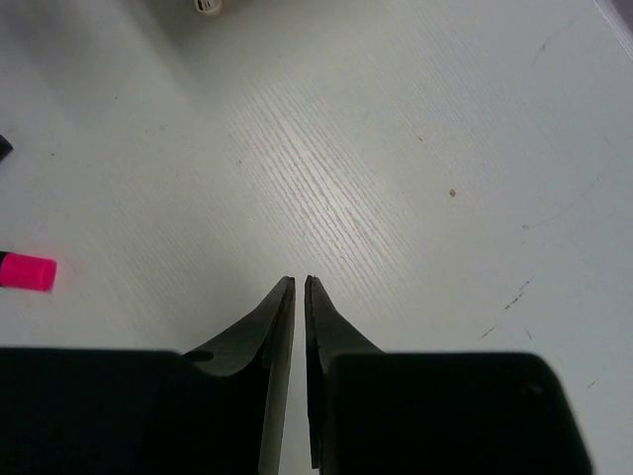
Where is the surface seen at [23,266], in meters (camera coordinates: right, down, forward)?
(-0.229, 0.018, 0.298)

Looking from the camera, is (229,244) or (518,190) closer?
(229,244)

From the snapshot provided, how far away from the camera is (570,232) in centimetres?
35.0

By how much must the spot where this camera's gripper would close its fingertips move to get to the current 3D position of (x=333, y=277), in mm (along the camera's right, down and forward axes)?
(21, 13, 182)

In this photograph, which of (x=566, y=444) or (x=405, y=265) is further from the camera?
(x=405, y=265)

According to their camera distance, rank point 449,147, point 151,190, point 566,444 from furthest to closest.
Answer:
point 449,147
point 151,190
point 566,444

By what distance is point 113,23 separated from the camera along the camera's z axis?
0.324 meters

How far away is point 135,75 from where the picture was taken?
1.063ft

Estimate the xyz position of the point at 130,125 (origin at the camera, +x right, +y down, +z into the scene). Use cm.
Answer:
(-15.7, -9.9, 32.2)

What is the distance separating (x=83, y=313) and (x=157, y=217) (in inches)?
3.89

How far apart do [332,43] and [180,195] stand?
18.7 cm

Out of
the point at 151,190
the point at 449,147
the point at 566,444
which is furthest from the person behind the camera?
the point at 449,147

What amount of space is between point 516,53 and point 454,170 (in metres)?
0.125

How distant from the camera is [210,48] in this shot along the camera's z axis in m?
0.330

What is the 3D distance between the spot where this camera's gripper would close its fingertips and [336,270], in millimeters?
184

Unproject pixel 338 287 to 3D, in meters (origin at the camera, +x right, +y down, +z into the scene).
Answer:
(0.019, 0.038, 0.332)

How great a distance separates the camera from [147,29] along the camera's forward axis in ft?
1.069

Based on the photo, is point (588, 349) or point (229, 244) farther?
point (588, 349)

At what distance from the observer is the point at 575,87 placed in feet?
1.161

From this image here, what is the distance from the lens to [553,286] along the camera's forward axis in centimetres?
34.7

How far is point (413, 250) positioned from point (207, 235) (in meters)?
0.177

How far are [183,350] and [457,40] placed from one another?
0.363 metres

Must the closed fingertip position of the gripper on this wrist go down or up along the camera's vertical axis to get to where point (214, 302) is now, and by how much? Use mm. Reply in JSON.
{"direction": "down", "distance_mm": 33}

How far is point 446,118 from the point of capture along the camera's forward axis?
34.4cm

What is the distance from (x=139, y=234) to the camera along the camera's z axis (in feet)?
1.051

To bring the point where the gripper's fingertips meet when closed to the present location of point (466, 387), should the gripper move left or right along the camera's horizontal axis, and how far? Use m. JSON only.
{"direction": "right", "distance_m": 0.019}

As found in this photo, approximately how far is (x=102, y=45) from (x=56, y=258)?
0.183 m
